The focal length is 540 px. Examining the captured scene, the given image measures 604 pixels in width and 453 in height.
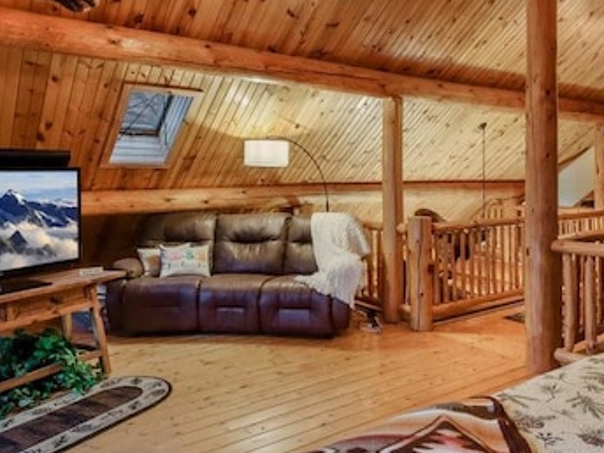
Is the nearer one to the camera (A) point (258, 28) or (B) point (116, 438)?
(B) point (116, 438)

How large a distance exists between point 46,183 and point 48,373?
1.21 metres

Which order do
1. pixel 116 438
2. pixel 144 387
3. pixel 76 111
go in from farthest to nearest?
pixel 76 111
pixel 144 387
pixel 116 438

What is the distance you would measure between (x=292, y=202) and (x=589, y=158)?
5.76 metres

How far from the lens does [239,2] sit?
4021 millimetres

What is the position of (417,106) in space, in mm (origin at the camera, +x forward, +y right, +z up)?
(6179, 1367, 1429)

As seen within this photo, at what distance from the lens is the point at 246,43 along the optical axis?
435 centimetres

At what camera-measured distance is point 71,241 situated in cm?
398

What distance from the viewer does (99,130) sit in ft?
15.6

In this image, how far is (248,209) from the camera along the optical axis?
6.20 metres

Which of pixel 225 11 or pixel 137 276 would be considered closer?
pixel 225 11

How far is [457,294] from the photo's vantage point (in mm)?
5402

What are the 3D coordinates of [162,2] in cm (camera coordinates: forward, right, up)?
(382, -98, 159)

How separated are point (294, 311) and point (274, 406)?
1320 millimetres

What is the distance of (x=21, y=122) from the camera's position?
443 centimetres

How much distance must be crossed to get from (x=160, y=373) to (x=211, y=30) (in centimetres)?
254

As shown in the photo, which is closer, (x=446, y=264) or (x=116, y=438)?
(x=116, y=438)

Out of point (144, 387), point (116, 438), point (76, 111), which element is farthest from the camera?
point (76, 111)

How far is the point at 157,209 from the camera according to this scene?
547 cm

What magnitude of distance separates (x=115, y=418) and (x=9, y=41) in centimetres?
234

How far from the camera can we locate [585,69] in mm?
6155

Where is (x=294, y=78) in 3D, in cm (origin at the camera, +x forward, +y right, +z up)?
(457, -6, 128)

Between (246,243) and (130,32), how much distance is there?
7.36ft
